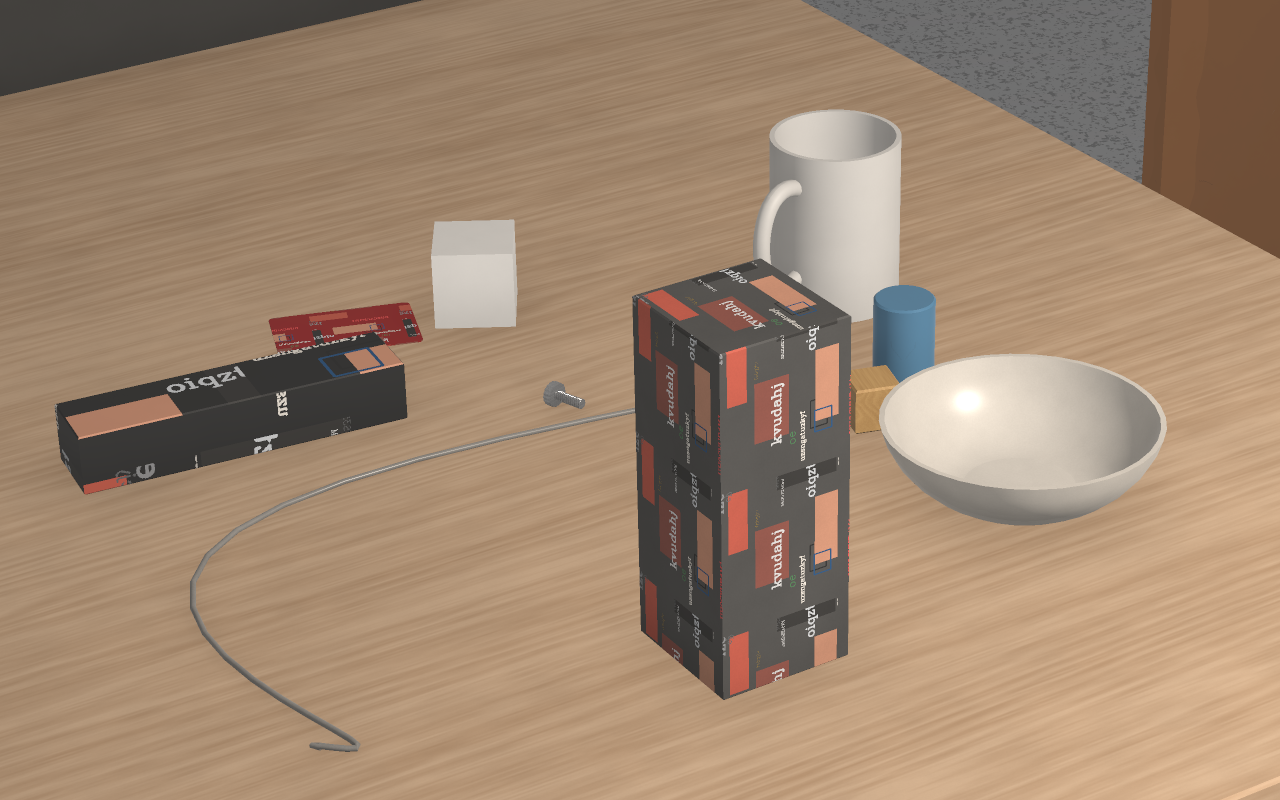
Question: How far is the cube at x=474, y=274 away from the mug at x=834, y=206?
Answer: ~0.7 feet

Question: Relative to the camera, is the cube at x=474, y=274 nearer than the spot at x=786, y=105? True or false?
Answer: true

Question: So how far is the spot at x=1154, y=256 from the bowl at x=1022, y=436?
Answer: ~0.9 feet

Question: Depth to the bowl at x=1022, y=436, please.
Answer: ~5.8 feet

